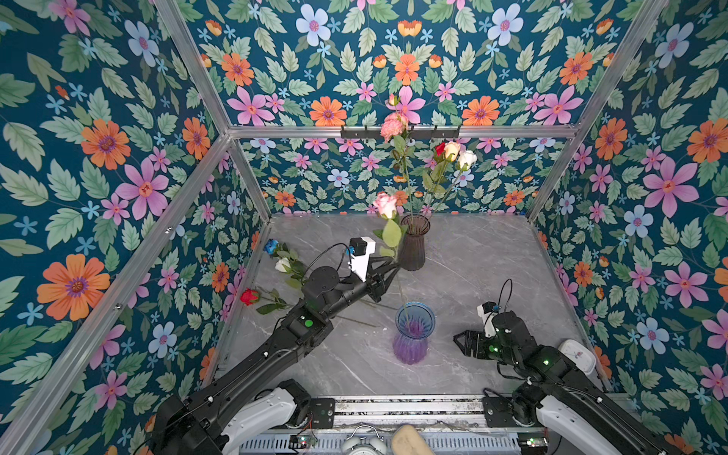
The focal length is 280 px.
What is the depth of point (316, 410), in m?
0.76
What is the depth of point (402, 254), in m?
1.00
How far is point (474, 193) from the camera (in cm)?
118.0
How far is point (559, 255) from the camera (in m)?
1.08
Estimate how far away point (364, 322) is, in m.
0.92
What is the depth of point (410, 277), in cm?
102.5
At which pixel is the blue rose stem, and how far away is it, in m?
(272, 247), 1.057 m
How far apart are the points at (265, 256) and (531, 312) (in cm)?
99.3
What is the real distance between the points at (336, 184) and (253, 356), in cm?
78.4
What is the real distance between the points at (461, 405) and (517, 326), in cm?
32.0
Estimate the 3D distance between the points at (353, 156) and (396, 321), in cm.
63.9
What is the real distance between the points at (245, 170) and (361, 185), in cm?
44.1
